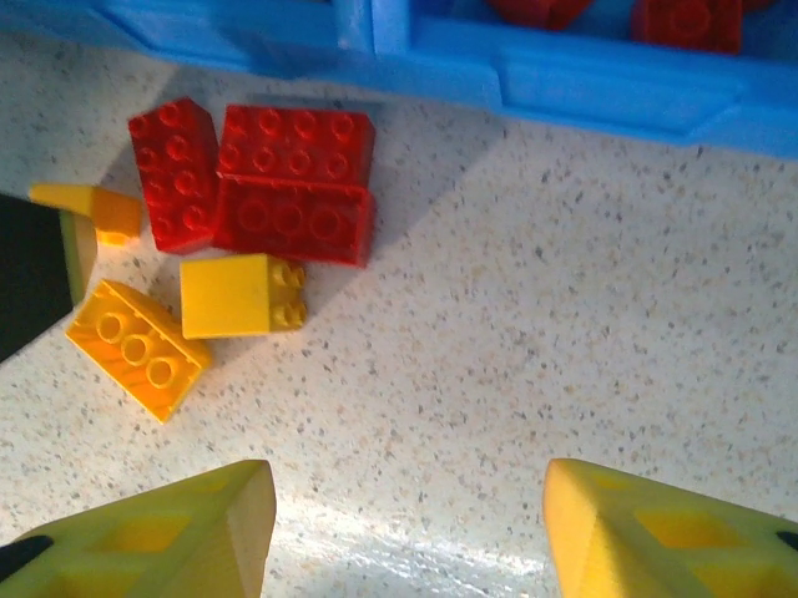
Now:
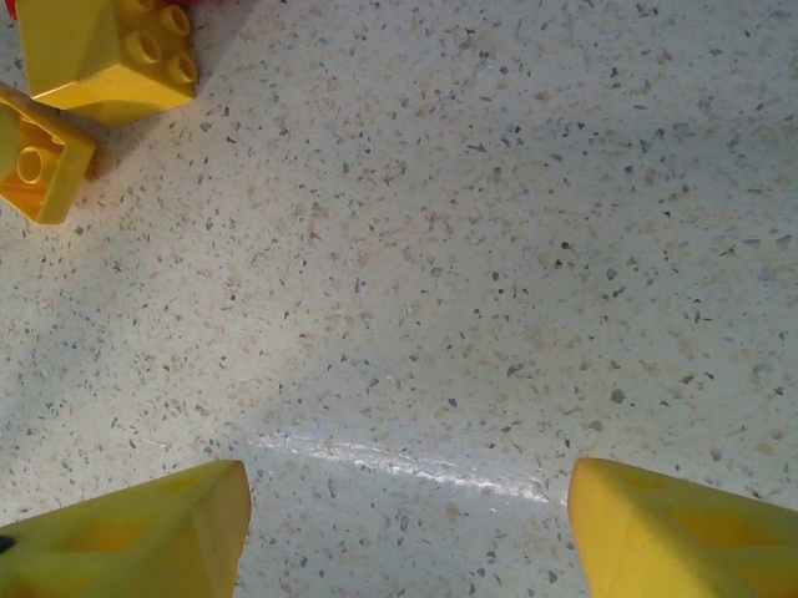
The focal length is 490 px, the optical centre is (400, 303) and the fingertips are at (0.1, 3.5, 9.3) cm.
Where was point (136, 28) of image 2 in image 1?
[282, 303]
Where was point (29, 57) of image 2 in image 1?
[187, 307]
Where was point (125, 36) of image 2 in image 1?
[273, 309]
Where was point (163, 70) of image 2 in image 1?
[289, 323]
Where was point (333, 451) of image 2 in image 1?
out of view
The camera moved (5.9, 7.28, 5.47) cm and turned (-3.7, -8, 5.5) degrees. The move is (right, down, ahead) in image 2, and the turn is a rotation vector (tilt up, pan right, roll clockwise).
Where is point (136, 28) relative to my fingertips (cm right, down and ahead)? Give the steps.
In image 1: (282, 303)
Lens distortion: small
Without the rotation = (282, 303) rotated by (3.7, 8, -5.5) degrees = (351, 280)
Shift in y = 280 − 28 = 252 px
Pixels from centre = 280 − 303 = -23 px
Depth = (focal length × move down − pixels from centre × move ahead) ÷ shift = (490 × 7.28 − (-23) × 5.47) ÷ 252 = (3567.2 − (-125.81)) ÷ 252 = 3693.01 ÷ 252 = 14.7 cm
Right of the camera ≈ -8.1 cm
Down from the camera ≈ -8.4 cm
Offset = (right, down, depth) − fingertips = (-8.1, -8.4, 14.7) − (0.1, 3.5, 9.3) = (-8.2, -11.9, 5.4) cm
Between the fingers? no
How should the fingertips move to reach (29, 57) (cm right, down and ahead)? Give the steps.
In image 1: (187, 307)
Lens distortion: small
Without the rotation = (187, 307) rotated by (3.7, 8, -5.5) degrees = (264, 292)
Shift in x = 264 − 29 = 235 px
Pixels from centre = 264 − 400 = -136 px
Depth = (focal length × move right − pixels from centre × move ahead) ÷ shift = (490 × 5.9 − (-136) × 5.47) ÷ 235 = (2891 − (-743.92)) ÷ 235 = 3634.92 ÷ 235 = 15.5 cm
Right of the camera ≈ -11.9 cm
Down from the camera ≈ -7.9 cm
Offset = (right, down, depth) − fingertips = (-11.9, -7.9, 15.5) − (0.1, 3.5, 9.3) = (-12.0, -11.4, 6.2) cm
Between the fingers? no
